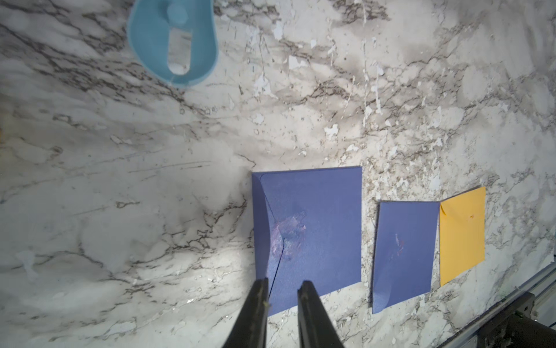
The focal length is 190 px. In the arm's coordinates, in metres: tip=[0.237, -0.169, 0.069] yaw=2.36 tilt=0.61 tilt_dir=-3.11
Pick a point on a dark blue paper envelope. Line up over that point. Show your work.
Dark blue paper envelope: pixel (312, 228)
Spot straight below the gripper: (247, 245)
Error right in the picture ≈ 0.058 m
Error up in the picture ≈ 0.005 m
Picture right, in the arm's axes = (cos(yaw), sin(yaw)) = (cos(2.36), sin(2.36)) = (-0.710, 0.704)
Picture up, in the arm's axes = (-sin(yaw), cos(yaw)) = (-0.704, -0.710)
Move = error right · picture right + error up · picture up = 0.058 · (-0.710, 0.704) + 0.005 · (-0.704, -0.710) = (-0.045, 0.037) m
Goal = tip + move = (0.237, -0.169) + (-0.045, 0.037) = (0.192, -0.132) m
Distance to move = √((-0.045)² + 0.037²) = 0.058 m
Lined up already (within 0.02 m)? 0.058 ≥ 0.02, so no
